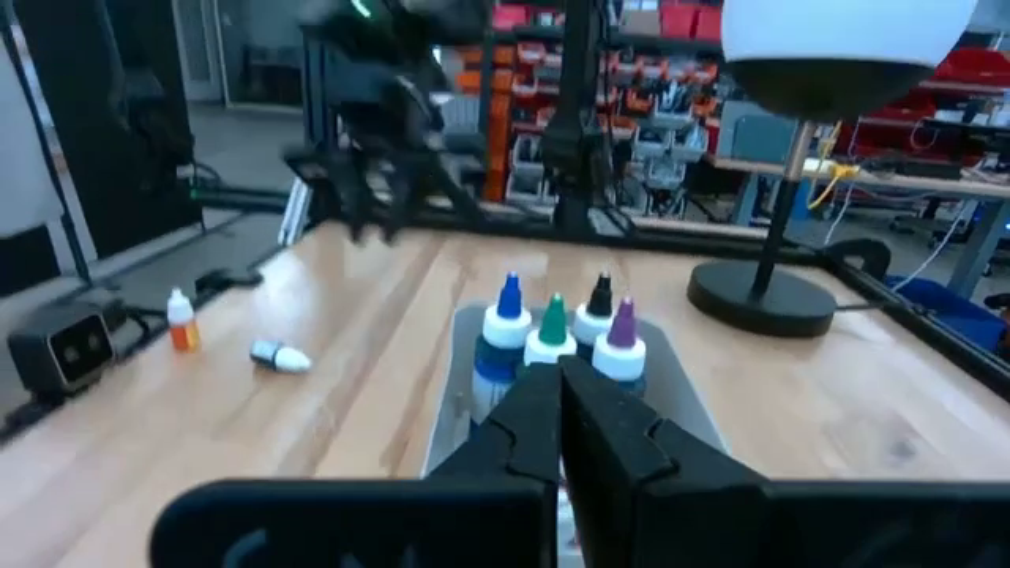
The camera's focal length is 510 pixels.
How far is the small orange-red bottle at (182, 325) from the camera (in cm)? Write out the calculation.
True size ≈ 5.1 cm
Endpoints: (175, 288), (188, 350)
Apparent size = √((188 − 175)² + (350 − 288)²) = 63 px
Distance from the camera = focal length × true size ÷ apparent size = 510 × 5.1 ÷ 63 = 41.3 cm
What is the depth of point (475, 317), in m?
0.335
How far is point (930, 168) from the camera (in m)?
2.271
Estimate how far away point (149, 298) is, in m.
2.175
